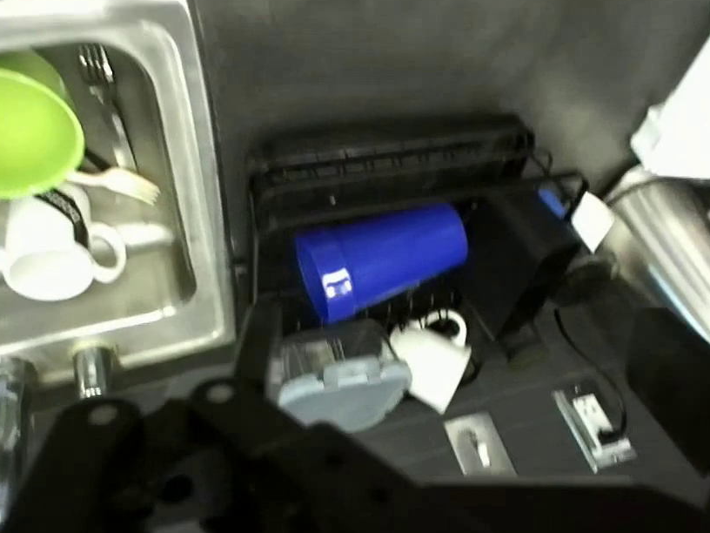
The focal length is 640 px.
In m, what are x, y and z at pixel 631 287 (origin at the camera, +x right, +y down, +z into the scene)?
(0.369, 0.028, 0.863)

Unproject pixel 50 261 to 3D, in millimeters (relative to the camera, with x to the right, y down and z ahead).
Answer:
(-293, -5, 606)

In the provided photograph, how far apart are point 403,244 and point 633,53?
314 mm

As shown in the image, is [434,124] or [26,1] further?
[434,124]

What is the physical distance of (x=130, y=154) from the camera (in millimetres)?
583

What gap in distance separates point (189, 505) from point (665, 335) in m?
0.108

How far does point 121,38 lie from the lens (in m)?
0.472

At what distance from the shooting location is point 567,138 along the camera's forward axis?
738mm

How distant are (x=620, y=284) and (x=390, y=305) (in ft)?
1.145

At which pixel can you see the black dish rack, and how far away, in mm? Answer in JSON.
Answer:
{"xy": [391, 154], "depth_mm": 595}

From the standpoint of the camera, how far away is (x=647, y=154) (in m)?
0.755

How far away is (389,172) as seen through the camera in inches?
23.49

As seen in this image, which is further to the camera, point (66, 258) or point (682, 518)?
point (66, 258)

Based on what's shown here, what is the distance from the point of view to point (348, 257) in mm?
597

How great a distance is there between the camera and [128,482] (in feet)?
0.317

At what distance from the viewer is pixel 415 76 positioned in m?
0.594

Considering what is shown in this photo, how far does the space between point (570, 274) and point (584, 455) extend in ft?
0.961
